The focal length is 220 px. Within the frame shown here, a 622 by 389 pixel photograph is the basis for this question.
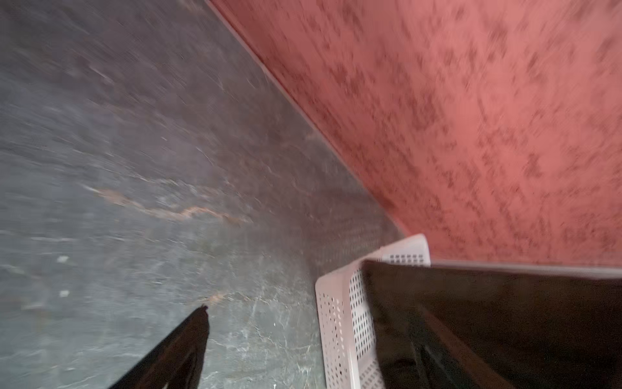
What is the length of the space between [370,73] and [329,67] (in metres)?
0.074

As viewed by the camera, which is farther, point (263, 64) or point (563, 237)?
point (563, 237)

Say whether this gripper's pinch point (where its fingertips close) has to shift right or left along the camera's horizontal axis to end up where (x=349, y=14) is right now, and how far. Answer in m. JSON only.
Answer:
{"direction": "right", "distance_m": 0.060}

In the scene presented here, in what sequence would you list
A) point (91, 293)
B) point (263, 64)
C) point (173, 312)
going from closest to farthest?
point (91, 293) → point (173, 312) → point (263, 64)

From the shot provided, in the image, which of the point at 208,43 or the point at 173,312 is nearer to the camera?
the point at 173,312

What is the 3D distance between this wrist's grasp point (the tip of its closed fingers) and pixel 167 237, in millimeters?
240

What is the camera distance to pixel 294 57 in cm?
40.2

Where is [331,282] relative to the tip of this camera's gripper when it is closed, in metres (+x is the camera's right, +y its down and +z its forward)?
(0.039, 0.092, 0.277)

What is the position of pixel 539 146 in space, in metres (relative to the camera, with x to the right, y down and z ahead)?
(0.399, -0.075, 0.375)

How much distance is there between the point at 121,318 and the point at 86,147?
0.170 m

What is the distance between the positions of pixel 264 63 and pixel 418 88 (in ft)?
0.918

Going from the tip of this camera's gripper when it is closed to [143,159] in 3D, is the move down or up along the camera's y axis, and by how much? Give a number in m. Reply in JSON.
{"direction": "up", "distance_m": 0.087}

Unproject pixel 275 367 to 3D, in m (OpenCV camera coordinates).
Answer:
(-0.051, 0.251, 0.334)

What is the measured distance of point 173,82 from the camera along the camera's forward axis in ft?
0.963

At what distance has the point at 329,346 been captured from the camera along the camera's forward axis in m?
0.377

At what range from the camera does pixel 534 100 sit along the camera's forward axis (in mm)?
325

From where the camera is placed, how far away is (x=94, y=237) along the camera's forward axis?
0.722 ft

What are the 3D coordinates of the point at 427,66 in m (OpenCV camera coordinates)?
(0.185, -0.183, 0.339)

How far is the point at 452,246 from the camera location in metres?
0.731

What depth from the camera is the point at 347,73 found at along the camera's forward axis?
392 millimetres

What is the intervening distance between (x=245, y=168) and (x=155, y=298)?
0.634 ft

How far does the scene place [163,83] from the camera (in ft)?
0.937

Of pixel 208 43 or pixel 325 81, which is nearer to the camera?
pixel 208 43

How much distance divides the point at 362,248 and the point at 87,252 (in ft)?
1.574

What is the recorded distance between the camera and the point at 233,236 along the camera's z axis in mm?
319

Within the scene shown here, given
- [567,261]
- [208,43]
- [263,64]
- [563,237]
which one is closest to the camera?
[208,43]

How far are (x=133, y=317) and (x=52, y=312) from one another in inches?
2.41
